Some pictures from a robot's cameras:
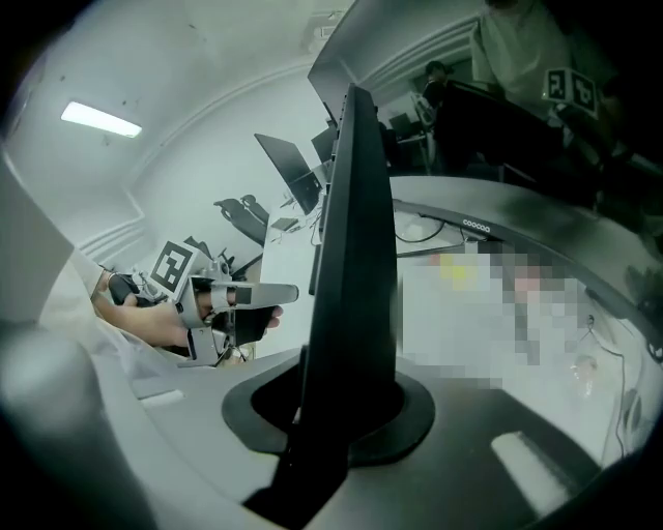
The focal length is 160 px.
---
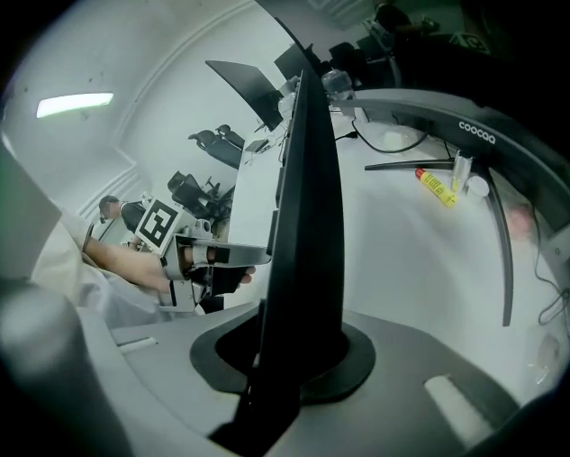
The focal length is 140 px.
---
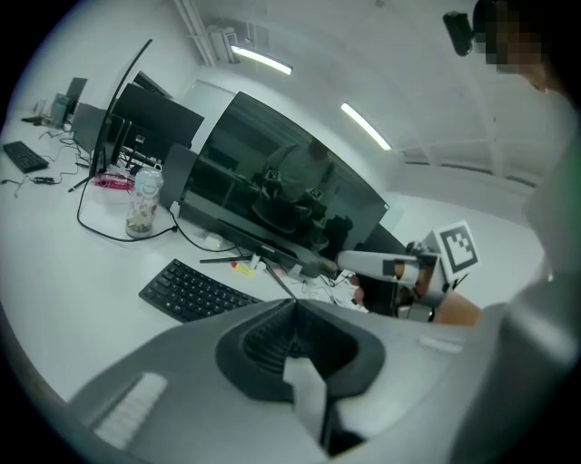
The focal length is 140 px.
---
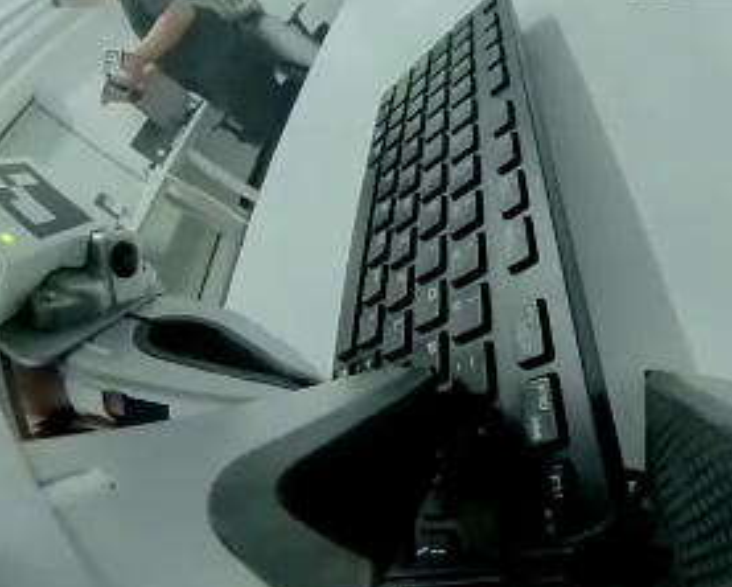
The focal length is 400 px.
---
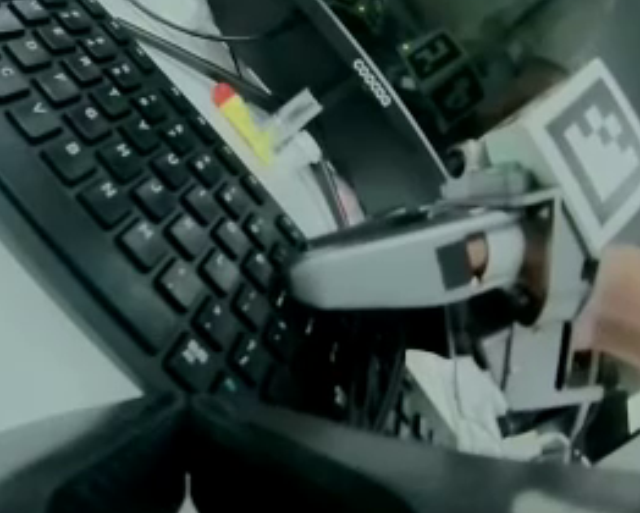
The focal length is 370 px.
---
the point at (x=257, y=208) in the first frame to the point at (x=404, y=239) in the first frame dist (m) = 2.08
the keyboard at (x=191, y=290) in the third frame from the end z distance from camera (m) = 0.23
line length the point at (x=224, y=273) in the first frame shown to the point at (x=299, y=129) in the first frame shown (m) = 3.32
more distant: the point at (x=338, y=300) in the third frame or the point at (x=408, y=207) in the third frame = point at (x=408, y=207) in the third frame
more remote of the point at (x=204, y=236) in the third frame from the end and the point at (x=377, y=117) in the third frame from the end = point at (x=377, y=117) in the third frame from the end
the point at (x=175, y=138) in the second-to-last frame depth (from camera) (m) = 2.71
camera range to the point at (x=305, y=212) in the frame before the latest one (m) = 0.34
